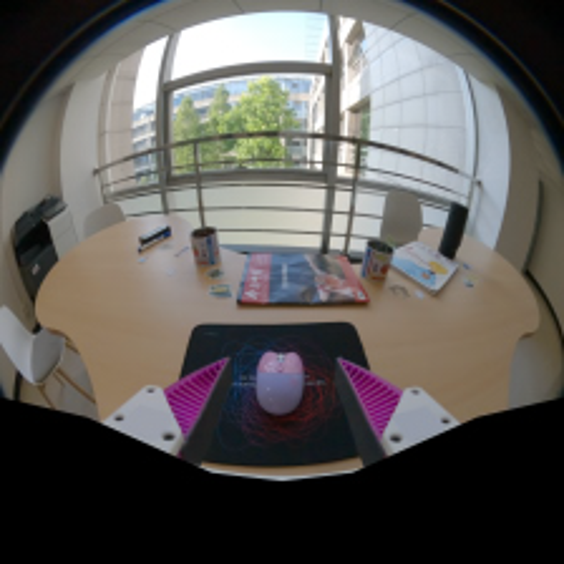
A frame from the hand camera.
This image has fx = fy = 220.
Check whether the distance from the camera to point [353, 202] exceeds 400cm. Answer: no
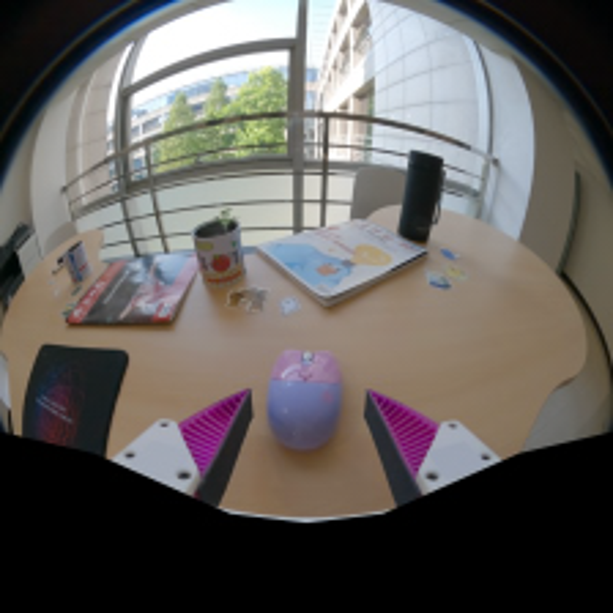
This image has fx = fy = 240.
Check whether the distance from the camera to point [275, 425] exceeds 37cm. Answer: no
